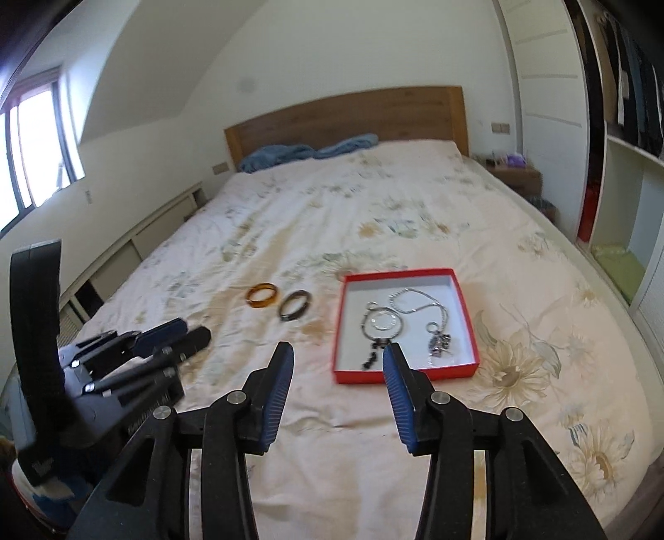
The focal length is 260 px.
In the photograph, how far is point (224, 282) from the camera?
0.62 meters

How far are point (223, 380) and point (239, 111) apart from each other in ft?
6.76

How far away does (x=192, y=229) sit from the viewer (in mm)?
1145

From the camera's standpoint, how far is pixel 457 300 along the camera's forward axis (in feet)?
1.33

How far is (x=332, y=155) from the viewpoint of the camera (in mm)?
1436

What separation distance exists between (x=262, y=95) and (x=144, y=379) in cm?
212.0

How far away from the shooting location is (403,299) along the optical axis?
0.45 m

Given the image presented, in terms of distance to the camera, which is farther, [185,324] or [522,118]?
[522,118]

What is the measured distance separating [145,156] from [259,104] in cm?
98.1

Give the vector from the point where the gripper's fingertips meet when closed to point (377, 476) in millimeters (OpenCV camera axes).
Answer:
(43, 182, 98)

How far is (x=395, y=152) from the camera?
4.285ft

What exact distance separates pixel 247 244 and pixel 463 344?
679 mm

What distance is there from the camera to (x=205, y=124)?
1.68 meters

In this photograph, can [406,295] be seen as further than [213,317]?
No

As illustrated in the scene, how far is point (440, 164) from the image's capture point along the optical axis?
115.1 cm

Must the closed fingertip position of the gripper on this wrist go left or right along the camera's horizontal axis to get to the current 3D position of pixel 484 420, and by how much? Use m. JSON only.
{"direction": "right", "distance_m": 0.051}

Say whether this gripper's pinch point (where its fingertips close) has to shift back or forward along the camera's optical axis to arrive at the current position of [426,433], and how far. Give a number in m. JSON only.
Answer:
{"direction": "back", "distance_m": 0.060}

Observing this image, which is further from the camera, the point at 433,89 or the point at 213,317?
the point at 433,89

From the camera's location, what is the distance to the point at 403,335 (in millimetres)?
396

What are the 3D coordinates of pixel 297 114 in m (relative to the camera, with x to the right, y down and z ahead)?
(-0.297, -1.246, 1.580)

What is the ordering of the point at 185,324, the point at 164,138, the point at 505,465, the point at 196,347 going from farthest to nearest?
the point at 164,138 > the point at 185,324 > the point at 196,347 > the point at 505,465

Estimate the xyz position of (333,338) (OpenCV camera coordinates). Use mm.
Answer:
(-8, 94, 429)

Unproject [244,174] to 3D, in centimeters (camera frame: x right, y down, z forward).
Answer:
(-62.5, -72.7, 152.6)

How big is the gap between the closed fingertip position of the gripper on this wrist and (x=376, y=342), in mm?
277

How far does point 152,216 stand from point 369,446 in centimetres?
204.2

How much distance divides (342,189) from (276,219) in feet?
1.05

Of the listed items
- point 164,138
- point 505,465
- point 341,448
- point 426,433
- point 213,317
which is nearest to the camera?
point 505,465
